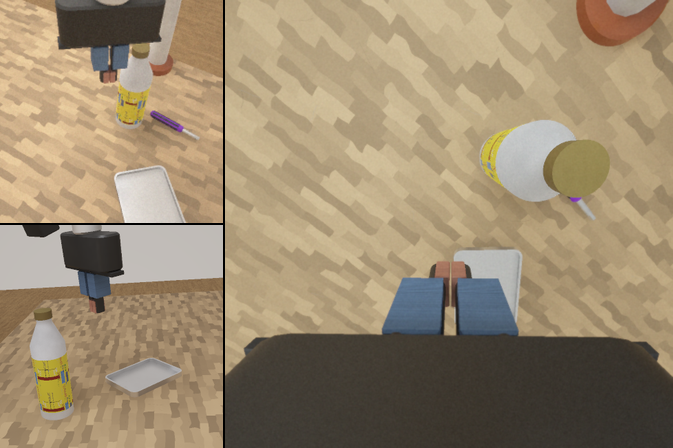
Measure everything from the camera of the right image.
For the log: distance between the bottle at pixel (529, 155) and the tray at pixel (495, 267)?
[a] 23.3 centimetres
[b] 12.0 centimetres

a

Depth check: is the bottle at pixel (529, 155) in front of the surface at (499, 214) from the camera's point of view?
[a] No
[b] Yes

b

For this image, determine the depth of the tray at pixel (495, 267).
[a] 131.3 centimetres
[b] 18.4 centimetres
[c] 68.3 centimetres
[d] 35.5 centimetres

d

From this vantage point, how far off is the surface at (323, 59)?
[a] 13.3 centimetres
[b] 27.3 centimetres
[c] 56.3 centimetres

b

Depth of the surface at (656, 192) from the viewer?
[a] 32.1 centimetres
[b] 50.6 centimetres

a

